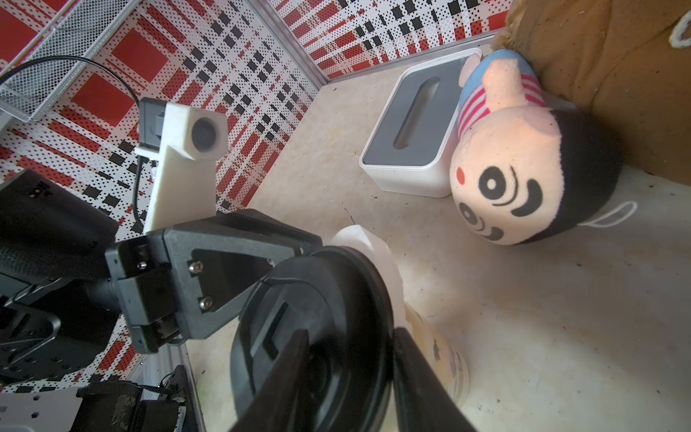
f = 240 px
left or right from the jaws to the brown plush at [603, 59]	right
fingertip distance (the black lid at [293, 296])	3 centimetres
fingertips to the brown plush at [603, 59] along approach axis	14 centimetres
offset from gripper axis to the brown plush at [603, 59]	right by 18 centimetres; up by 10 centimetres
